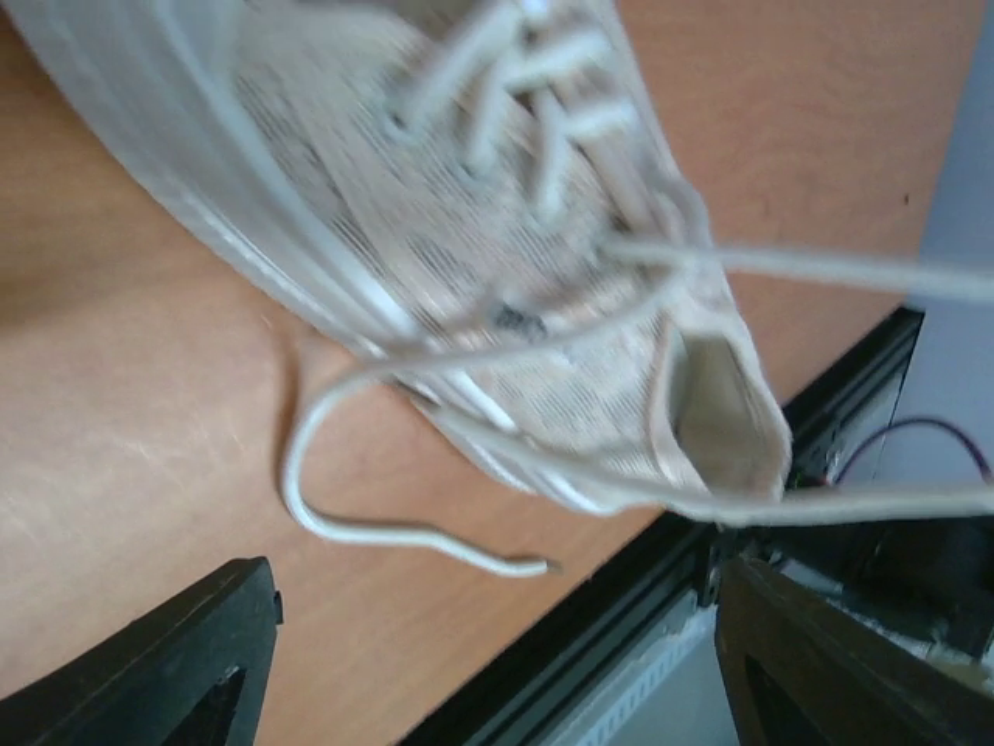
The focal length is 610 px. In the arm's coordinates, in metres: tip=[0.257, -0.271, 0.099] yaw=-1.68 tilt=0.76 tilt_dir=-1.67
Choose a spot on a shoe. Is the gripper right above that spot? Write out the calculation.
Shoe: pixel (443, 177)
Spot straight below the gripper: (254, 405)
Gap right in the image ≈ 0.024 m
Gap up in the image ≈ 0.058 m
Image right, in the arm's axes = (cos(yaw), sin(yaw)) = (cos(-1.68), sin(-1.68)) = (-0.109, -0.994)
Image up, in the arm's axes = (-sin(yaw), cos(yaw)) = (0.994, -0.109)
Move = gap right × image right + gap up × image up = 0.024 × (-0.109, -0.994) + 0.058 × (0.994, -0.109) = (0.055, -0.030) m
Goal = tip + move = (0.257, -0.271) + (0.055, -0.030) = (0.312, -0.301) m
Length of the move = √(0.055² + (-0.030)²) = 0.063 m
Lined up (within 0.02 m)? 0.063 ≥ 0.02, so no
